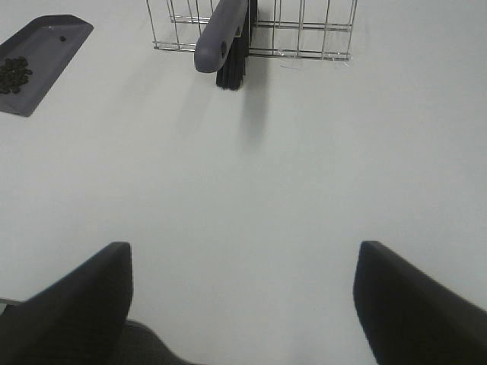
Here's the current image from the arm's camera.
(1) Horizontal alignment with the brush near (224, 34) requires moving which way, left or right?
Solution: left
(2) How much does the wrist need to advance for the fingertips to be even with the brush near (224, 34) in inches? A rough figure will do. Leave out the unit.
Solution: 12
